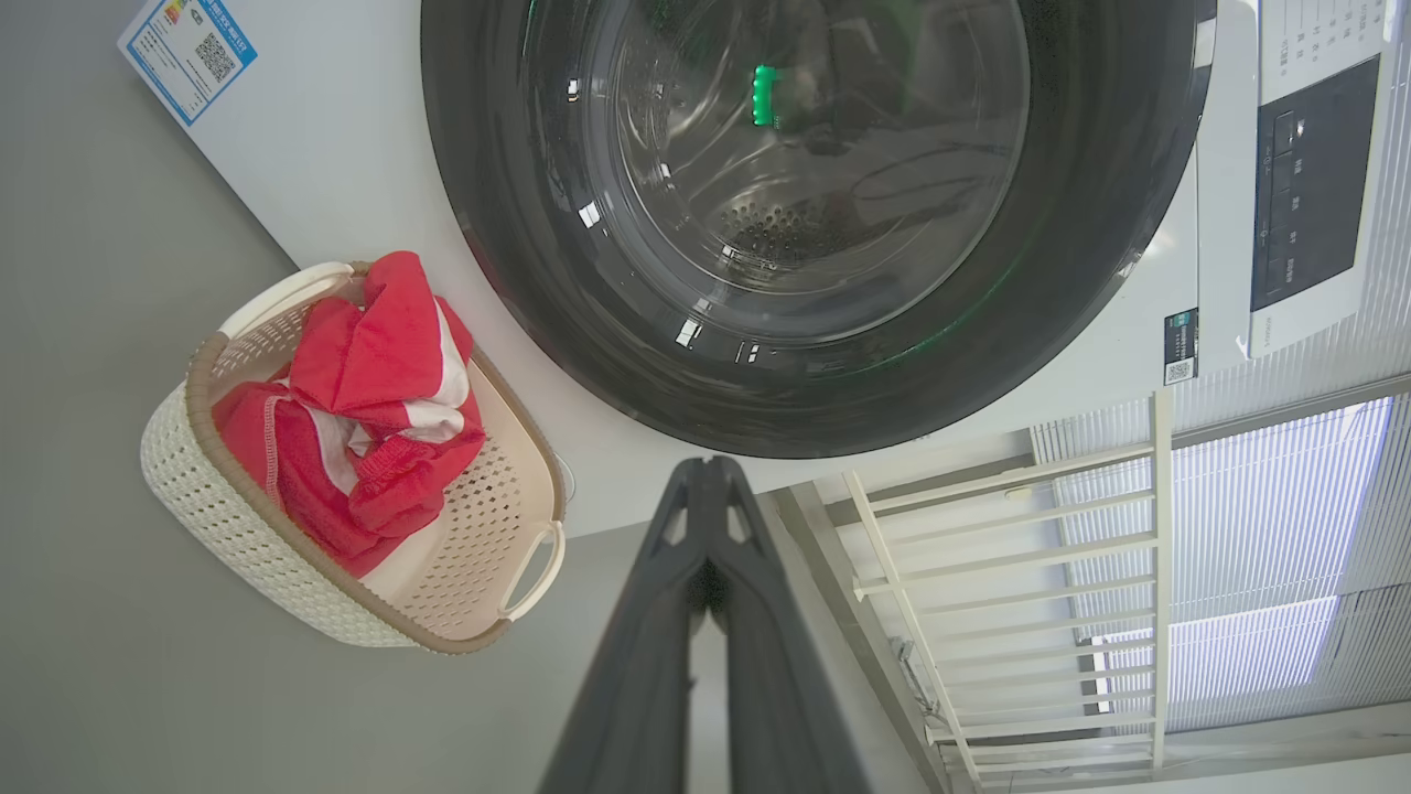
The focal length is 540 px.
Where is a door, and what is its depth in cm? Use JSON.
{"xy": [530, 221], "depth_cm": 40.4}
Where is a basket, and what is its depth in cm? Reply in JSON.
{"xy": [243, 542], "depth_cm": 34.8}
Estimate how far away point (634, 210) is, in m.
0.448
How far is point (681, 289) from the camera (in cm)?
47.5
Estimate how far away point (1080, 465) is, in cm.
155.8
